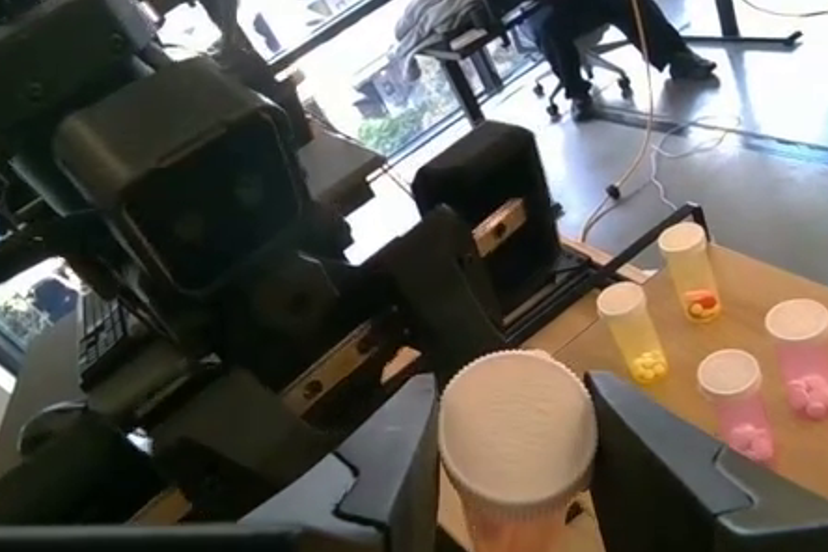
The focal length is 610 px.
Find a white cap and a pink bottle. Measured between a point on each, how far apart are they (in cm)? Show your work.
White cap: at (517, 441), depth ≈ 9.3 cm
Pink bottle: at (800, 323), depth ≈ 27.3 cm
Offset across the image ≈ 14.6 cm
Depth offset = 27.3 − 9.3 = 18.0 cm
Straight-line distance = √(offset across the image² + depth offset²) = √(14.6² + 18.0²) = 23.2 cm
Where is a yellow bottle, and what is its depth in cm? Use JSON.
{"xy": [683, 239], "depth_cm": 35.4}
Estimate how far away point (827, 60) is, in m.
2.386
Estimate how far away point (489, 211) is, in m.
0.202
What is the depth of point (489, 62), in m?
3.610
